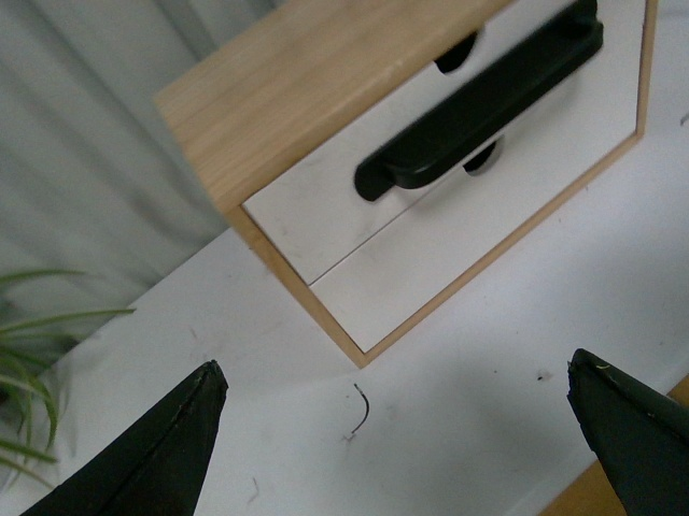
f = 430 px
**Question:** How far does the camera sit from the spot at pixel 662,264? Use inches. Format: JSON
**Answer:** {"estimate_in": 12.4}

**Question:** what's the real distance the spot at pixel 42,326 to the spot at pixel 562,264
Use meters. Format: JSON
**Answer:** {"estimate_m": 0.560}

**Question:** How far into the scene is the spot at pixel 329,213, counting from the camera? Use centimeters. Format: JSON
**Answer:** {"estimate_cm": 25.9}

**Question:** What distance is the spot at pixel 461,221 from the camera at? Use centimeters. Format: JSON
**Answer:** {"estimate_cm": 32.3}

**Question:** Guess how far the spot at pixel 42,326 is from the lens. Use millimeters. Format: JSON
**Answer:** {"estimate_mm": 502}

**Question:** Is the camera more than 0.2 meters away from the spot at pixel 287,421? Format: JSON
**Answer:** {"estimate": true}

